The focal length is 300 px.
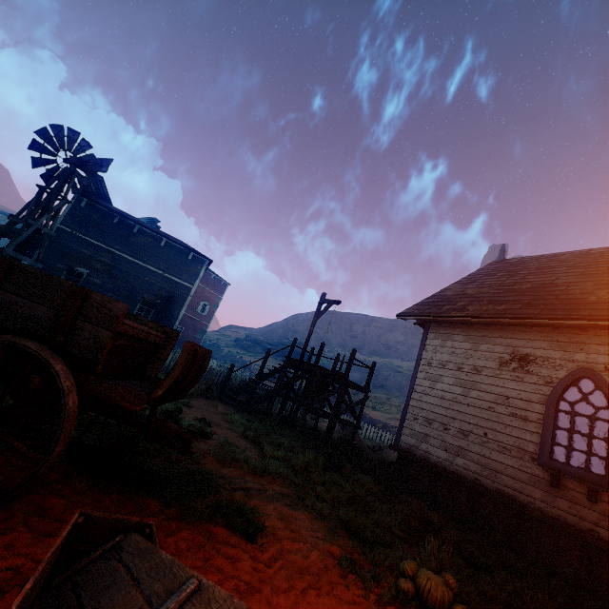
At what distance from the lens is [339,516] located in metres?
4.48

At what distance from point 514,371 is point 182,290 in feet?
58.3

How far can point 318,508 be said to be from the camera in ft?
14.0

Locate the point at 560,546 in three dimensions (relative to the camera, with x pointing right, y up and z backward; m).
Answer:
(4.83, -4.56, -5.73)

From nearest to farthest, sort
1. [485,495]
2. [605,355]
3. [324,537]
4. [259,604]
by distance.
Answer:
[259,604] < [324,537] < [605,355] < [485,495]

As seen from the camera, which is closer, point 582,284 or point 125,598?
point 125,598

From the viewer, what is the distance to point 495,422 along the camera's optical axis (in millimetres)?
7324

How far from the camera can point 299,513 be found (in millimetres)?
4035

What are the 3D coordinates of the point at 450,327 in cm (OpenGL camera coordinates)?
(446, -71, -930)

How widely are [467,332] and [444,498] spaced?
436cm

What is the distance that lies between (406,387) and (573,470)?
140ft

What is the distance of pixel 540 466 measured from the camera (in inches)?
251

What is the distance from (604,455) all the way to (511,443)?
10.1m

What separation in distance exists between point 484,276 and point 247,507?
482 inches

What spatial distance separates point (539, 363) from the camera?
718 cm

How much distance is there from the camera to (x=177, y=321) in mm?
19094

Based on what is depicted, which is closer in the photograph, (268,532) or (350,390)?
(268,532)

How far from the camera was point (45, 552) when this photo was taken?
1930 mm

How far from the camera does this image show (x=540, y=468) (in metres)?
6.34

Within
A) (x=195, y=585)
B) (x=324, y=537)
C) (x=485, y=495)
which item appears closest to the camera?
(x=195, y=585)

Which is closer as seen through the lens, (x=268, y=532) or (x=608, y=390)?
(x=268, y=532)

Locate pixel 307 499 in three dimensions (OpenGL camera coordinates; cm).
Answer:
(5, -298, -466)

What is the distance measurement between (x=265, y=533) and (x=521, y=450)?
20.7 ft
